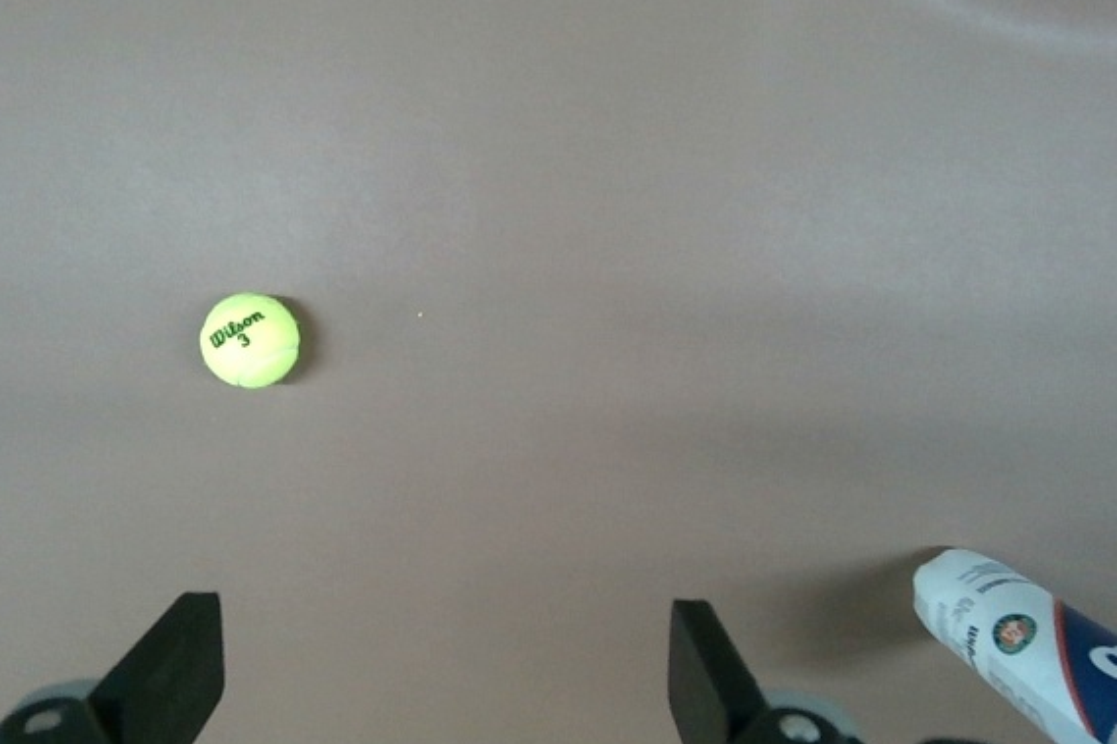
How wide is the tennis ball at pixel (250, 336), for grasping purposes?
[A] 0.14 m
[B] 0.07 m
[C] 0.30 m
[B] 0.07 m
